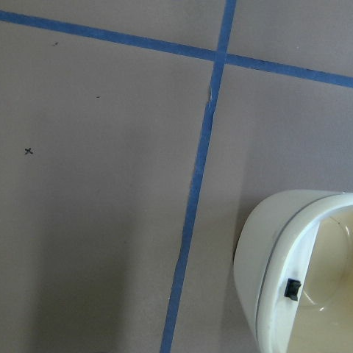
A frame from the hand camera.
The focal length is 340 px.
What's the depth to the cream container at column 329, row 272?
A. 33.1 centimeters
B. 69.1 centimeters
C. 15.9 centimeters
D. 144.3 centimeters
A.
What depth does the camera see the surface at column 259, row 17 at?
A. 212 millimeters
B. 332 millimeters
B.
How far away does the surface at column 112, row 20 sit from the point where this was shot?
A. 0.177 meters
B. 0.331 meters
B.
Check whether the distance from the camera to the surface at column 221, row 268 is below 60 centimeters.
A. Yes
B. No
A.
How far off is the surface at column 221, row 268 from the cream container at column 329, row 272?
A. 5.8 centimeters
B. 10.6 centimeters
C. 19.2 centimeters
B.
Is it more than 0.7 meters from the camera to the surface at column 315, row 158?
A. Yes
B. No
B.
